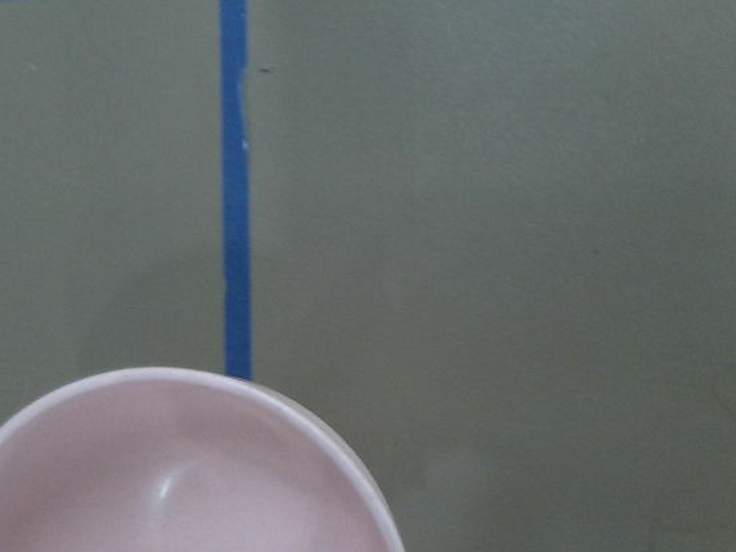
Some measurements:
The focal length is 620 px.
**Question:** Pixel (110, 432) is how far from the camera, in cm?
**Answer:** approximately 17.7 cm

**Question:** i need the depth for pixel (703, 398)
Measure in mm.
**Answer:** approximately 200 mm

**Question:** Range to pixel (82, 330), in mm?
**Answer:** approximately 235 mm

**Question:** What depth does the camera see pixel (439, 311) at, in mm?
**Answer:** approximately 212 mm

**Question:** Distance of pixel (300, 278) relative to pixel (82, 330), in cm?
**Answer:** approximately 8.9 cm

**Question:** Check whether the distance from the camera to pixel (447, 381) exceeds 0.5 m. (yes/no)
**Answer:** no

